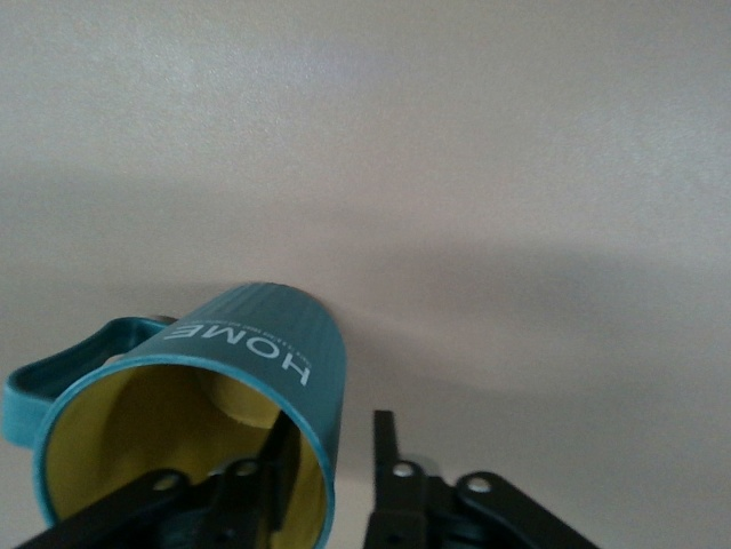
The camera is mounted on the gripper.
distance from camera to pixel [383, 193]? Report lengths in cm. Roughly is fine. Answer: 19cm
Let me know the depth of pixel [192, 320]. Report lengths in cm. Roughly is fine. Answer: 14cm
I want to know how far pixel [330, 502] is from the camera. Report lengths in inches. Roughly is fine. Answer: 5in
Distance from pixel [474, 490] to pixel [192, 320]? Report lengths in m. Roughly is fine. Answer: 0.10m
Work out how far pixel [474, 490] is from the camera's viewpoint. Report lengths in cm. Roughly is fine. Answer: 11cm
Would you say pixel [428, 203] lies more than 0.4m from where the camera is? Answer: no
